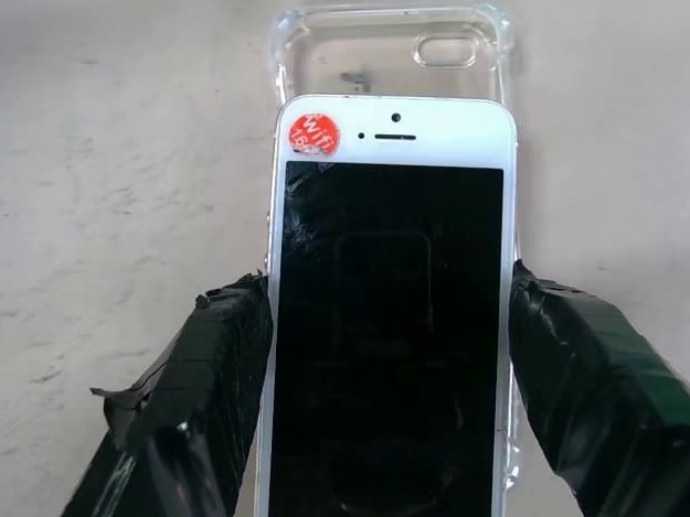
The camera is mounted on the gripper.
For this image, determine the depth of the white smartphone at (391, 324). Answer: 9.5 cm
Of the two, pixel (205, 377) and pixel (271, 187), which one is farther back? Answer: Pixel (271, 187)
Tell me the distance from the viewpoint to pixel (465, 232). Answer: 9.6 cm
Estimate depth: pixel (438, 494). Answer: 9.3 cm
I'd like the distance from the camera to pixel (335, 265). Answer: 9.6 cm
